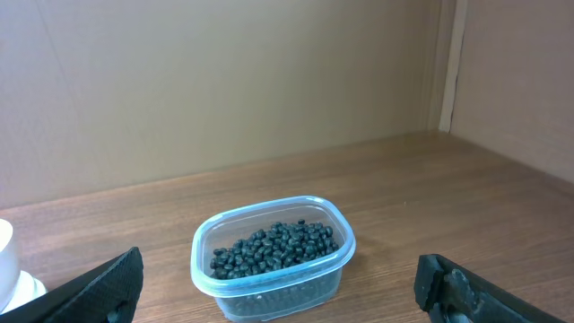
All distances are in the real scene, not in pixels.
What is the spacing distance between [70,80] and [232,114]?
0.953ft

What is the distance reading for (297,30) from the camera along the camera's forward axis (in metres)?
0.561

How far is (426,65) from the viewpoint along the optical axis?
65.3cm

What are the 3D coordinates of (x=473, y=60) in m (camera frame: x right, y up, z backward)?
(0.400, 0.211, -0.606)

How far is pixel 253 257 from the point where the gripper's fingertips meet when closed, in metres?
0.216

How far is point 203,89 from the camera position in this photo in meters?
0.566

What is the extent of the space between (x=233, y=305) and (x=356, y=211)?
24.5 cm

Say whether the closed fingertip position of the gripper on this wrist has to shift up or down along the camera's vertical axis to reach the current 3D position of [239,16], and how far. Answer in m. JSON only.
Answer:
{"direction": "up", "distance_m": 0.299}

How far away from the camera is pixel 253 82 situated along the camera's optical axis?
1.909 ft

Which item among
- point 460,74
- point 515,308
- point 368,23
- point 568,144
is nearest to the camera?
point 515,308

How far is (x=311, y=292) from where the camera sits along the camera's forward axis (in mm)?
281

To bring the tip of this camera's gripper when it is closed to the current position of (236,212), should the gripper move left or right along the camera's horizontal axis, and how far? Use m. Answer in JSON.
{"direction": "left", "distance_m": 0.056}

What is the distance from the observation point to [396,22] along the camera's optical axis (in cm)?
60.0

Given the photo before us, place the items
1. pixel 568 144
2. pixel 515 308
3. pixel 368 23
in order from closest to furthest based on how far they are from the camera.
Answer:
pixel 515 308, pixel 568 144, pixel 368 23

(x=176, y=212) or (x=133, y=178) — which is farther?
(x=133, y=178)

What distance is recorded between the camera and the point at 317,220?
0.352 meters

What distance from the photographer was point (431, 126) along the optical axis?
722 millimetres

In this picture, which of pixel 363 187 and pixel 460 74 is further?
pixel 460 74

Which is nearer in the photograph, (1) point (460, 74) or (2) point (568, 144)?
(2) point (568, 144)

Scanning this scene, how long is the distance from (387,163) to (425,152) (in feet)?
0.319

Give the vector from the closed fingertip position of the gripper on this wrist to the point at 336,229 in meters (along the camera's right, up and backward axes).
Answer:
(0.058, -0.040, -0.224)

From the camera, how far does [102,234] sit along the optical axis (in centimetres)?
45.4

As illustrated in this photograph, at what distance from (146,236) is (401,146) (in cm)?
53.5

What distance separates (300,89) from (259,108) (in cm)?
9.5

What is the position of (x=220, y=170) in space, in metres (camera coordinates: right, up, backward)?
(-0.137, -0.021, -0.625)

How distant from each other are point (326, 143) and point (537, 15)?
1.403 ft

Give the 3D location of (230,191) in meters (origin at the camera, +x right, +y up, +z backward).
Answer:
(-0.098, -0.057, -0.539)
